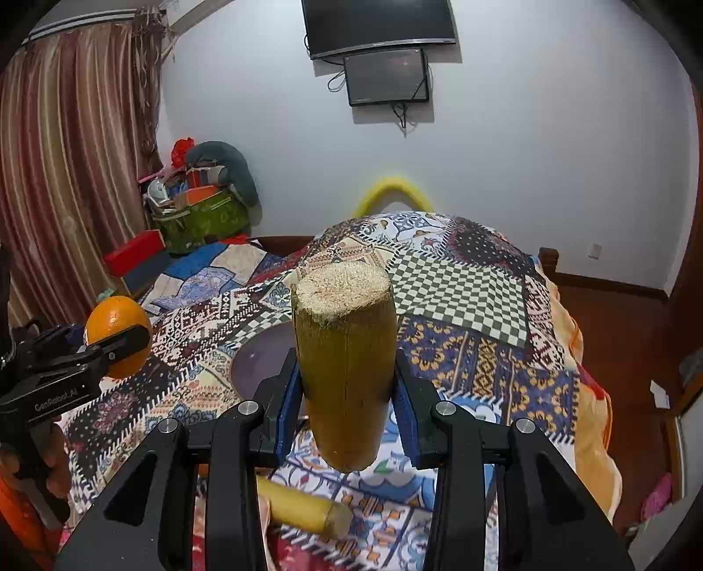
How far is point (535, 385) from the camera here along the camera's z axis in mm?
244

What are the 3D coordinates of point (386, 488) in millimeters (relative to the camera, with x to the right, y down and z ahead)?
(36, 166, 184)

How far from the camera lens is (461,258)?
50.7 cm

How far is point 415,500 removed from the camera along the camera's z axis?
0.169 metres

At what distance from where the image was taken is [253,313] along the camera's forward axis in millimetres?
431

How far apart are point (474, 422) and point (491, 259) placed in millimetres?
509

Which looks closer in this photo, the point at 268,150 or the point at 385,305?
the point at 385,305

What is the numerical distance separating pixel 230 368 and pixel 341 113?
1348mm

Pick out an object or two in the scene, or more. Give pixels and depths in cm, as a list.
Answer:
- cane (342, 373): 8.9 cm

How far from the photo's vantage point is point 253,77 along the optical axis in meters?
1.175

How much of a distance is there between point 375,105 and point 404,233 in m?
0.965

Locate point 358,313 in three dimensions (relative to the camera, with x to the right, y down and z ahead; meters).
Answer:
(0.005, 0.007, 0.082)

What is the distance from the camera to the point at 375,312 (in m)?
0.085

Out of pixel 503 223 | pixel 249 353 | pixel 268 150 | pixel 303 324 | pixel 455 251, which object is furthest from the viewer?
pixel 268 150

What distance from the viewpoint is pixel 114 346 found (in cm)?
13.0

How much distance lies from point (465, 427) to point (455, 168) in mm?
1383

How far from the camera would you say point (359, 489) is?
18.8cm

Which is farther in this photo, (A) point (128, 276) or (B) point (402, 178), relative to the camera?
(B) point (402, 178)
